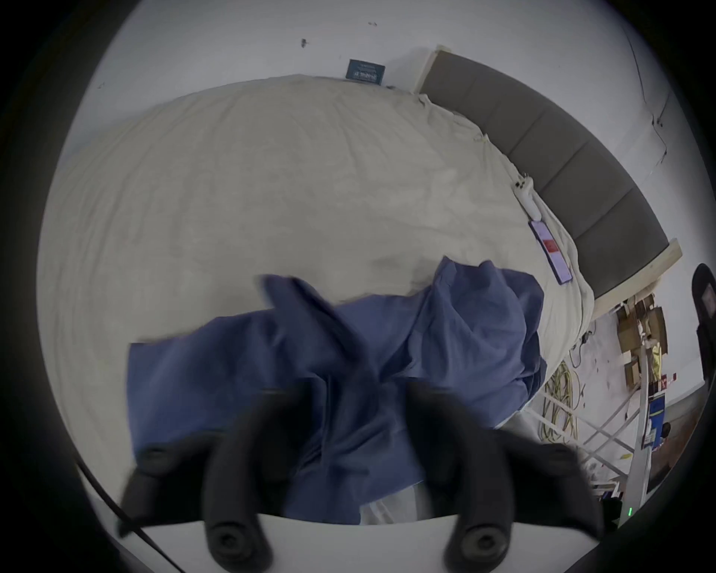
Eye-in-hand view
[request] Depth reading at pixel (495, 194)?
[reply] ~14.2 inches
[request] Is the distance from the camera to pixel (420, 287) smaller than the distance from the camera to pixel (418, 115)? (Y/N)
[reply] Y
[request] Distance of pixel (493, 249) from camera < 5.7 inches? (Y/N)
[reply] N
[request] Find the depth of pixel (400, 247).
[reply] ~9.1 inches
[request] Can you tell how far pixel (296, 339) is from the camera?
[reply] ~6.1 inches
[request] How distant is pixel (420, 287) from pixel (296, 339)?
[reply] ~5.3 inches
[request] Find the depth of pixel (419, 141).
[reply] ~14.8 inches
